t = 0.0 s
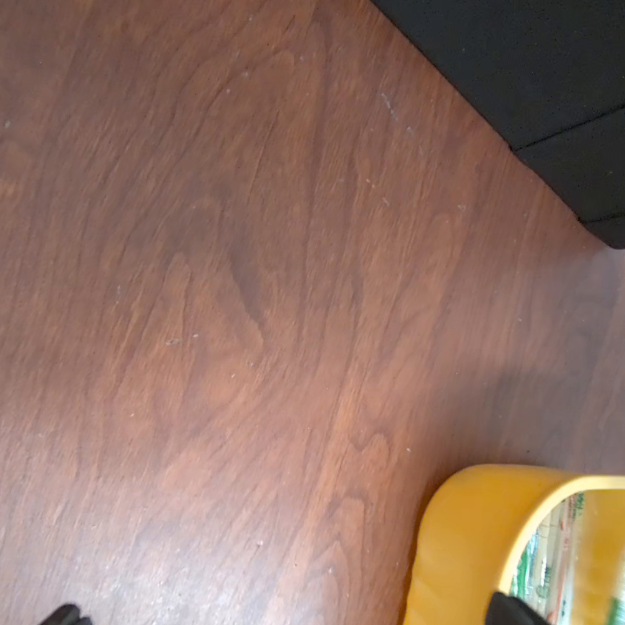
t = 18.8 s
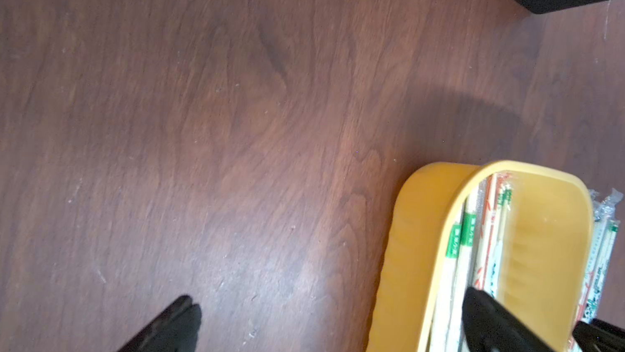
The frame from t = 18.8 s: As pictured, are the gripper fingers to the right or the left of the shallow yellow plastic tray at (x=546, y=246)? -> Left
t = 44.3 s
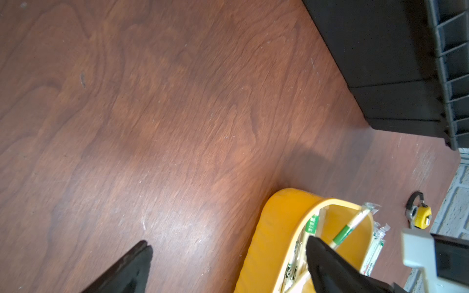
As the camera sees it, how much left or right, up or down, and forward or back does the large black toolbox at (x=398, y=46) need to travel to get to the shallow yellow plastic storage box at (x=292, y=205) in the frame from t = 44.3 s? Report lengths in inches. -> Left: 3.9 in, down: 6.0 in, forward: 0.6 in
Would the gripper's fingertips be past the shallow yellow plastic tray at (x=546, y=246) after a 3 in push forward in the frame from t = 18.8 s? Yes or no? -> No
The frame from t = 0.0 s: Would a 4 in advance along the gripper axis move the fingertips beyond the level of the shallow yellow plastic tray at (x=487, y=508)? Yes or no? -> Yes
